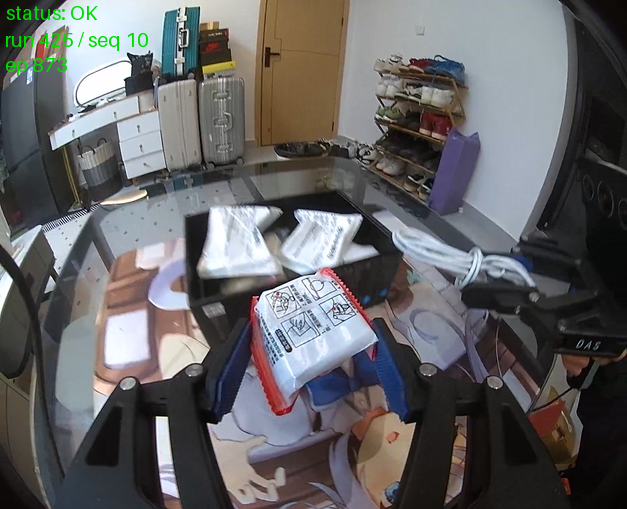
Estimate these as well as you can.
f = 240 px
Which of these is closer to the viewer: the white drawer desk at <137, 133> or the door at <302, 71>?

the white drawer desk

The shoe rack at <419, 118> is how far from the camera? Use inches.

51.6 in

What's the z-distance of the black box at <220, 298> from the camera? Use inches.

5.5 in

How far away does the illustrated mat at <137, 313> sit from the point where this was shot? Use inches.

7.8 in

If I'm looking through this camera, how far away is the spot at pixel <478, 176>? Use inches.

47.9 in

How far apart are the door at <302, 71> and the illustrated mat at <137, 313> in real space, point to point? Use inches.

98.3 in

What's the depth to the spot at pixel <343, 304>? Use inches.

4.4 in

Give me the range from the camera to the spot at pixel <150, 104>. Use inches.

45.5 in

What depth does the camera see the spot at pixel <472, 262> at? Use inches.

5.0 in

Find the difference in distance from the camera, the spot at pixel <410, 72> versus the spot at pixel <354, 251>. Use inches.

34.5 in

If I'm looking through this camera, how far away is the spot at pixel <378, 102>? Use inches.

69.5 in

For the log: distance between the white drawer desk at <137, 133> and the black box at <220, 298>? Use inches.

73.6 in

